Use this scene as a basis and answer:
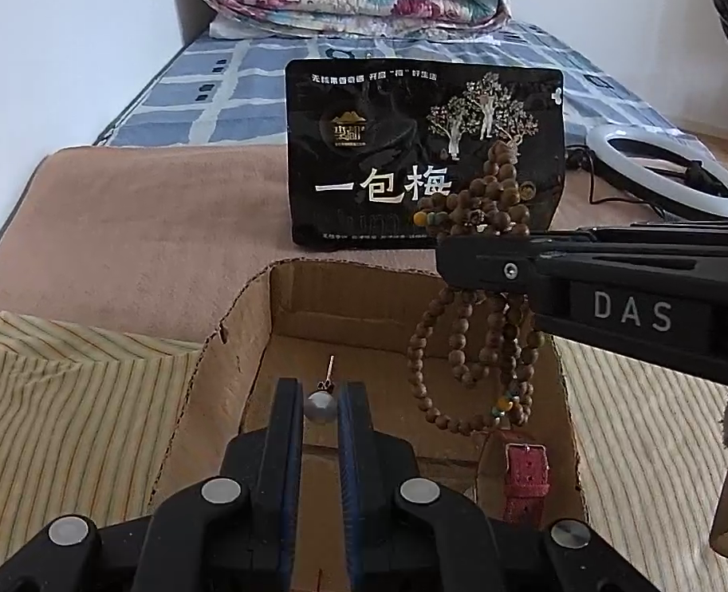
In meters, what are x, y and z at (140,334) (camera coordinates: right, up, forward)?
(-0.152, -0.028, 0.312)

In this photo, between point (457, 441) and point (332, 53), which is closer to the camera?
point (457, 441)

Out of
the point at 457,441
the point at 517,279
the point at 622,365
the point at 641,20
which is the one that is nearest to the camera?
the point at 517,279

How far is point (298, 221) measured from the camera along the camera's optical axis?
38.6 centimetres

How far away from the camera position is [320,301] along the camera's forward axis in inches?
11.81

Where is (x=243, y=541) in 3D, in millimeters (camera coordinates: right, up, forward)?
(-18, -39, 70)

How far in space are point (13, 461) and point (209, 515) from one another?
0.243m

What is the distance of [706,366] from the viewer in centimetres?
7.1

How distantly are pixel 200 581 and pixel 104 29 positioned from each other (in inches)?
29.45

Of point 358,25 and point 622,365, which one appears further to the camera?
point 358,25

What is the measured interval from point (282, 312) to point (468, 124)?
21.1cm

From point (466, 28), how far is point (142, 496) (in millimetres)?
1143

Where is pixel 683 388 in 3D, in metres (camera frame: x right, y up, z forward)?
(0.241, -0.072, 0.307)

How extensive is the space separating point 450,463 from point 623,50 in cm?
184.3

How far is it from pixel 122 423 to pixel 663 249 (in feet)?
0.905

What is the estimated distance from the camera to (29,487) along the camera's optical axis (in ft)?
0.702

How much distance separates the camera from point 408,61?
0.341 m

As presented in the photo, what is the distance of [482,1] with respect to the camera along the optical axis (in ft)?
3.208

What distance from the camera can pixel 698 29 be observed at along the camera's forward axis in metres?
1.395

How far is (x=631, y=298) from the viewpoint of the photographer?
8.6 centimetres

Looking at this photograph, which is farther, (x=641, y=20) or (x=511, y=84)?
(x=641, y=20)

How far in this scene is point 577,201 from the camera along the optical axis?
49.6 centimetres

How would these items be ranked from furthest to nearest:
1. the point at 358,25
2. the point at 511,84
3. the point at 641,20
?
1. the point at 641,20
2. the point at 358,25
3. the point at 511,84
